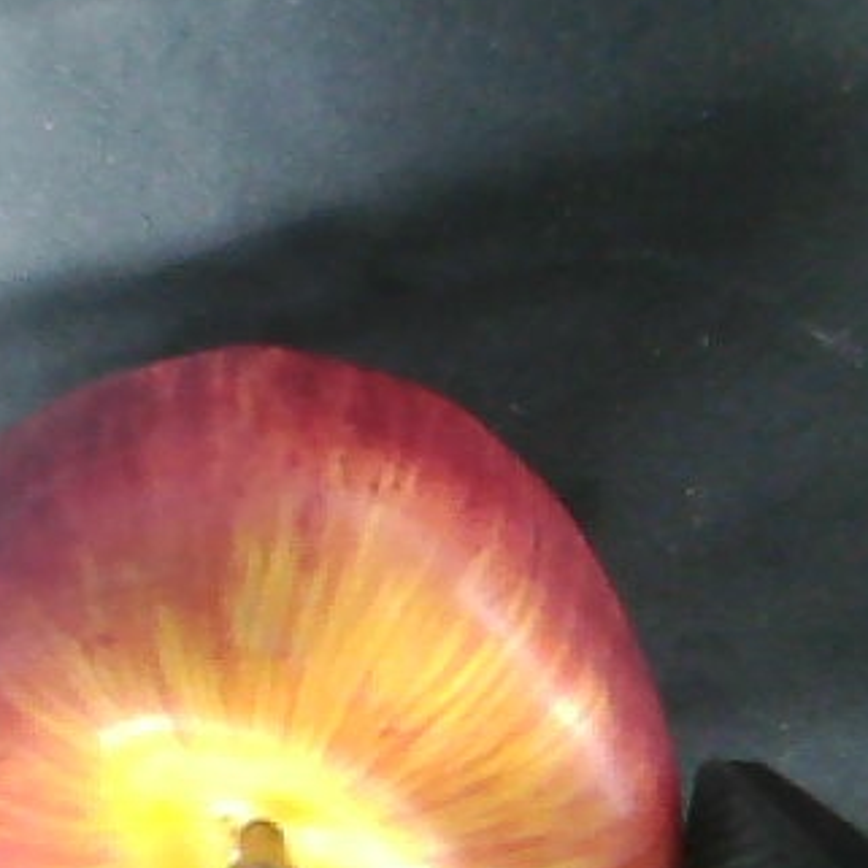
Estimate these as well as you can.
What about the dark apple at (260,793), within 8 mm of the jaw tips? no
